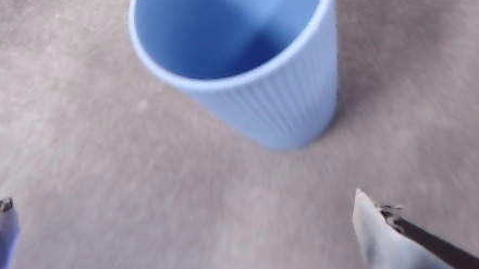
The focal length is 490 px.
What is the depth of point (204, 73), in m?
0.241
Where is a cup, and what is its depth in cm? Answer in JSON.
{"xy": [233, 24], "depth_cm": 24.6}
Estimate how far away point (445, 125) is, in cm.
23.5
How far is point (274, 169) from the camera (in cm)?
26.1
